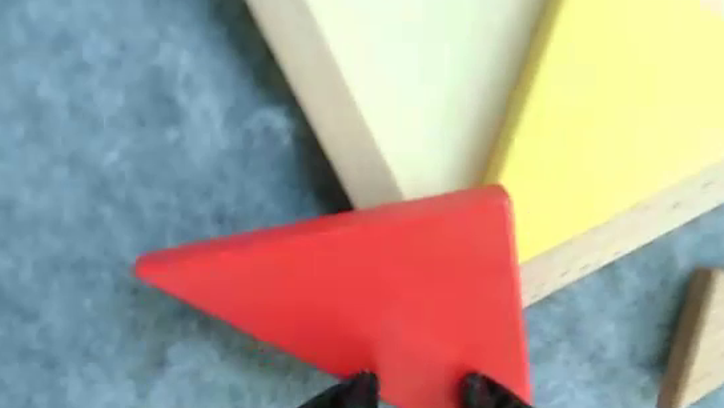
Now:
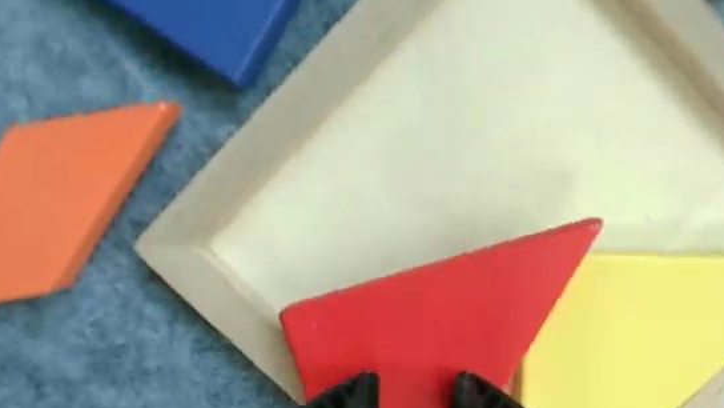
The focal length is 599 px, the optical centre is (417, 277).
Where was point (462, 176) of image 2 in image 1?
out of view
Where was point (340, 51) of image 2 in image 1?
out of view
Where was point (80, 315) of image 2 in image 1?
out of view
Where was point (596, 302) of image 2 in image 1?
[628, 38]
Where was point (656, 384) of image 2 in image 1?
[651, 153]
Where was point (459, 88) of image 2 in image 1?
out of view
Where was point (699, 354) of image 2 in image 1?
[701, 136]
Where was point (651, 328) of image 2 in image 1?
[668, 90]
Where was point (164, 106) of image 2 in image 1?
out of view
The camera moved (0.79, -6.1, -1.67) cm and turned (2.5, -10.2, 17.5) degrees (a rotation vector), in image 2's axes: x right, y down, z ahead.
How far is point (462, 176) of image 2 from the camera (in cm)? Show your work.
Match in image 1: out of view, so can't triangulate
Depth by eye ≈ 13.4 cm
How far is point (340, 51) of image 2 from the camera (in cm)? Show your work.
Match in image 1: out of view, so can't triangulate
Depth by eye ≈ 12.4 cm
